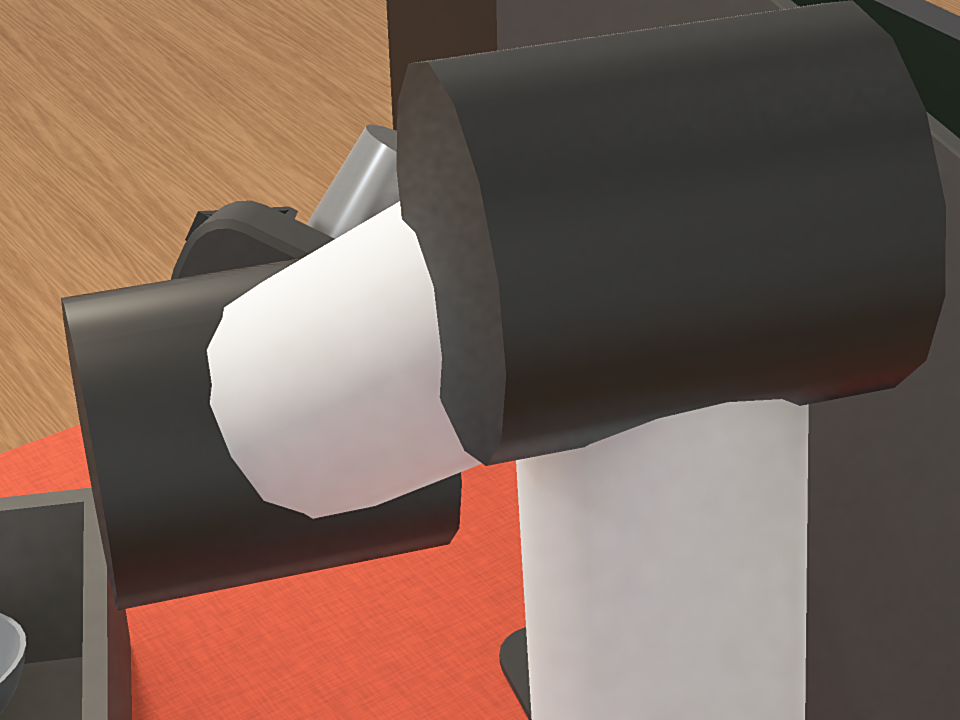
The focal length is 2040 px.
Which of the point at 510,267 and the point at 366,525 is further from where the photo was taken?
the point at 366,525

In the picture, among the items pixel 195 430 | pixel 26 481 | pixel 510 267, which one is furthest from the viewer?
pixel 26 481

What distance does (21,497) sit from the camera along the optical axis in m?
1.181

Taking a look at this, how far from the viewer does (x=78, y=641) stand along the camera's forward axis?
1.233 meters

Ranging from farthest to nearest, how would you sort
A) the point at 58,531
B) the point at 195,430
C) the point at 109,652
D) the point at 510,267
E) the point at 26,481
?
the point at 26,481
the point at 58,531
the point at 109,652
the point at 195,430
the point at 510,267

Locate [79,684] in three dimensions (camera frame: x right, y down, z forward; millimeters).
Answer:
(-240, 194, 1219)

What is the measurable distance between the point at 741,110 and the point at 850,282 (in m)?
0.048

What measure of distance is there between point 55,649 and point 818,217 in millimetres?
857

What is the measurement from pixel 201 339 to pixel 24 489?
2.644 ft

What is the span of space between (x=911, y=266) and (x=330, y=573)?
2.831 feet

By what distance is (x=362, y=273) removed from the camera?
0.554 meters

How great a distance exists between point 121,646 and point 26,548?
0.081m

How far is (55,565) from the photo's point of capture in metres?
1.199

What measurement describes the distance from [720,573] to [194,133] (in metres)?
3.393

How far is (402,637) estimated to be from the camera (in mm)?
1255

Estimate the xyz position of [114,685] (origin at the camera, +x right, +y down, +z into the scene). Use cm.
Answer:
(-19.6, 17.5, 109.2)

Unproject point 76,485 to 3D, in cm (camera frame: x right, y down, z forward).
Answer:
(-27.6, 8.6, 139.2)

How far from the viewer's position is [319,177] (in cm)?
366.9

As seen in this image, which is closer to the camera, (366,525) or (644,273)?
(644,273)

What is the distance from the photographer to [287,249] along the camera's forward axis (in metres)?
0.787

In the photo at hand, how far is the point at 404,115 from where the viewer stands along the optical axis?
52.3 cm

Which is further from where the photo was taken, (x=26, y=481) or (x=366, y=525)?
(x=26, y=481)

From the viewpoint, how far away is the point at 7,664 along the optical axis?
3.773 feet
